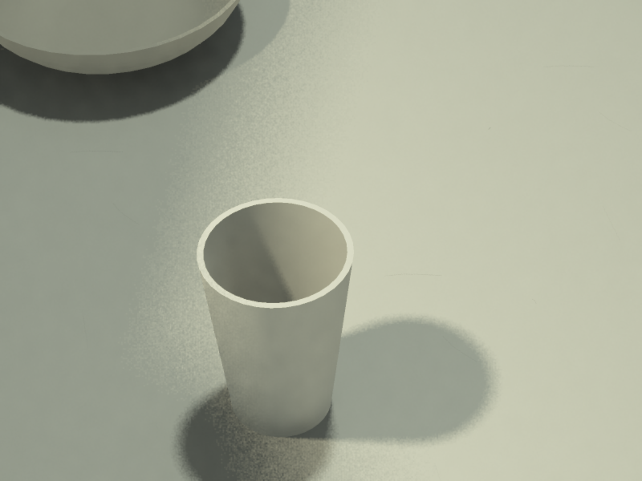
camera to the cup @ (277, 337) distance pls Its depth is about 72.3 centimeters.
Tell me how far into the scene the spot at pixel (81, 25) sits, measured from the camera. The camera is 102.3 centimeters from the spot at pixel (81, 25).
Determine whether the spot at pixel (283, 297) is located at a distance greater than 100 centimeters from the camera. no
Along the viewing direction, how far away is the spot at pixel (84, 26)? Estimated at 102.2 centimeters.
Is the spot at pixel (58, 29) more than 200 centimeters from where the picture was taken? no
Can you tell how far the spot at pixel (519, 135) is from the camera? Its depth is about 94.6 centimeters.
